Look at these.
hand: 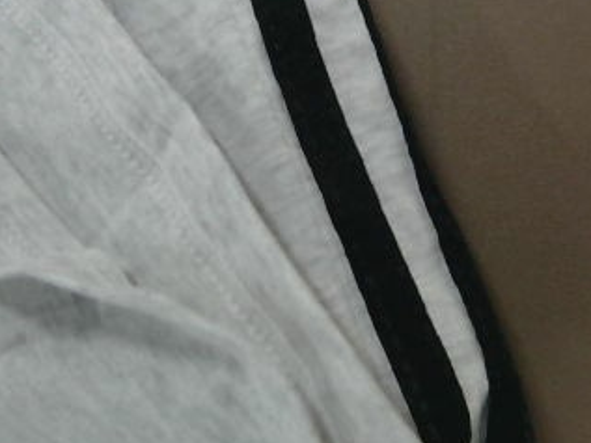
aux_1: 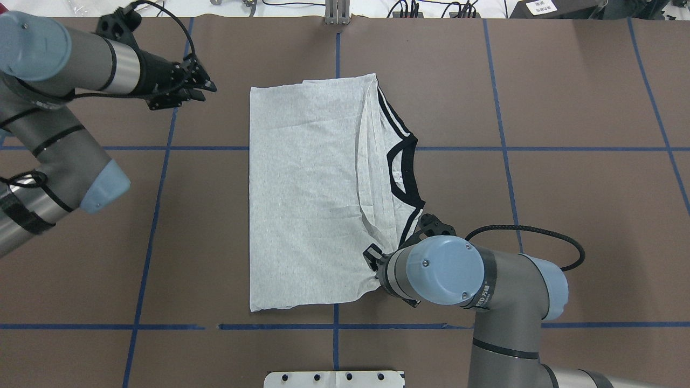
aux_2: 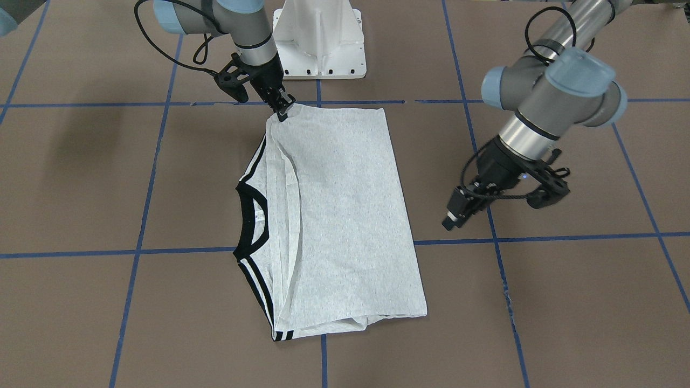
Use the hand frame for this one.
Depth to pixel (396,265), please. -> 20.1 cm
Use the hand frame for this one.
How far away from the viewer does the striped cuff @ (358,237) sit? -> 20.3 cm
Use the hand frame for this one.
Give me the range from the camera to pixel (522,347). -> 19.8 cm
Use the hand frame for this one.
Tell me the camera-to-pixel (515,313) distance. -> 19.7 cm
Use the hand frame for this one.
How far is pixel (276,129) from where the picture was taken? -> 20.6 cm
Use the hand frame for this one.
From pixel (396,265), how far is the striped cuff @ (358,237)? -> 1.1 cm
